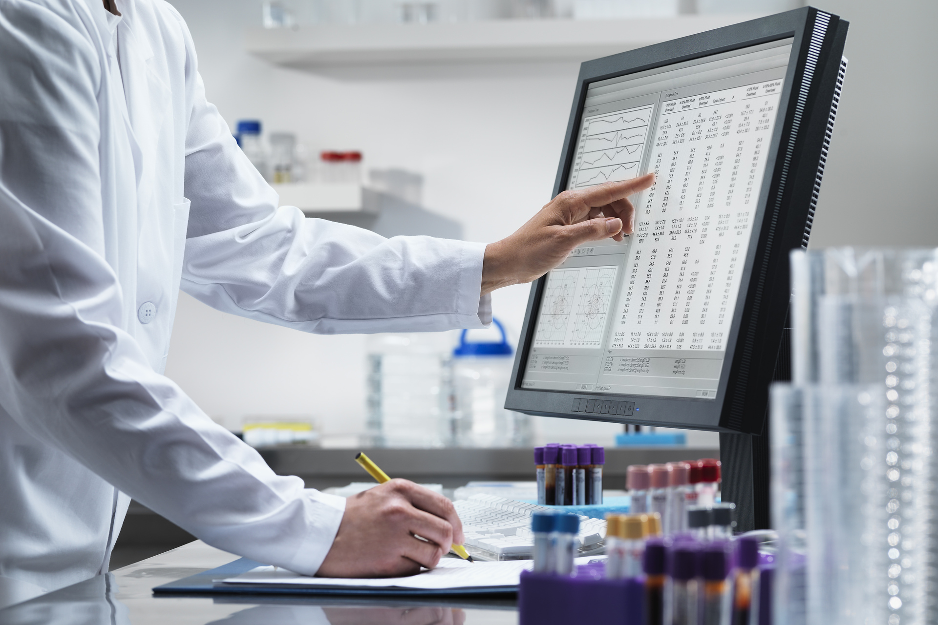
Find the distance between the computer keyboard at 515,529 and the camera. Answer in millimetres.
The estimated depth of the computer keyboard at 515,529 from the camera is 1283 mm.
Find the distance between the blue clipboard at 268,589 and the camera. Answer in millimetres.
The estimated depth of the blue clipboard at 268,589 from the camera is 1111 mm.
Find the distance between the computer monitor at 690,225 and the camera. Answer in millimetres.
The estimated depth of the computer monitor at 690,225 from the camera is 1247 mm.
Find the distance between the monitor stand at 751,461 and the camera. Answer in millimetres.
The estimated depth of the monitor stand at 751,461 from the camera is 1255 mm.
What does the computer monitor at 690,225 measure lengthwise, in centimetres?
The estimate for the length of the computer monitor at 690,225 is 39.1 cm.
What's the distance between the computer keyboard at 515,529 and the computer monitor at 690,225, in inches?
Between the computer keyboard at 515,529 and the computer monitor at 690,225, the distance is 12.6 in.
